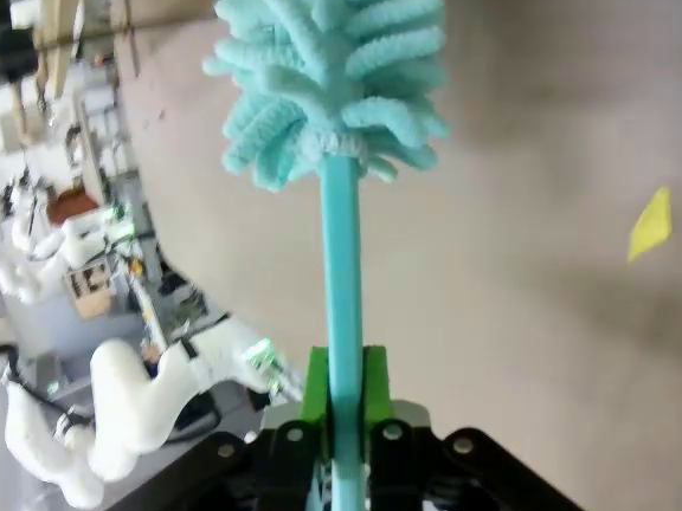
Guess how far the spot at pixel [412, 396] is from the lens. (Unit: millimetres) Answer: 326
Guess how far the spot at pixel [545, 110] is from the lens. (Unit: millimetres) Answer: 167
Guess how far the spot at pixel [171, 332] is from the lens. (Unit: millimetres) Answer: 2290
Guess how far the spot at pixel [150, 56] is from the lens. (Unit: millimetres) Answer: 573
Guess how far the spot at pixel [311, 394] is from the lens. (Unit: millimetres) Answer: 115
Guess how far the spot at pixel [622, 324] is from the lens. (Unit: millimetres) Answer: 168
